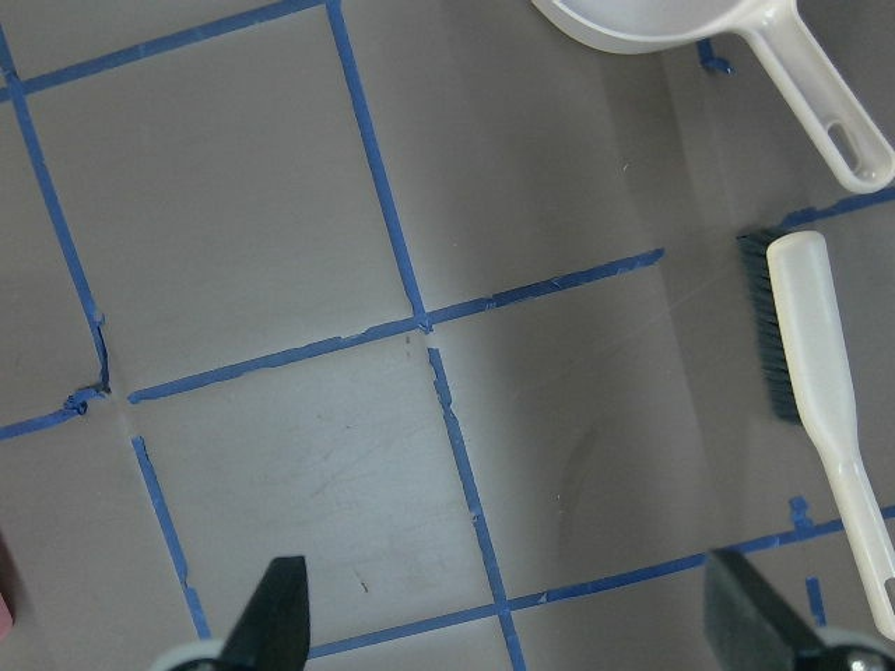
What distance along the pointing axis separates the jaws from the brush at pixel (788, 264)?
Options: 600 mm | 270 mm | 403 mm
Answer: 270 mm
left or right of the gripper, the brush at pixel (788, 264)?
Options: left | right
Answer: right
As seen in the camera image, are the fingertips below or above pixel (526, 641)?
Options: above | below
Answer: above
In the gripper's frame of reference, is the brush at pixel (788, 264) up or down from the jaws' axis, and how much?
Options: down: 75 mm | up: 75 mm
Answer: up: 75 mm
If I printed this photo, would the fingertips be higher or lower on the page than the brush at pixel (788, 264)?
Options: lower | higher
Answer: lower
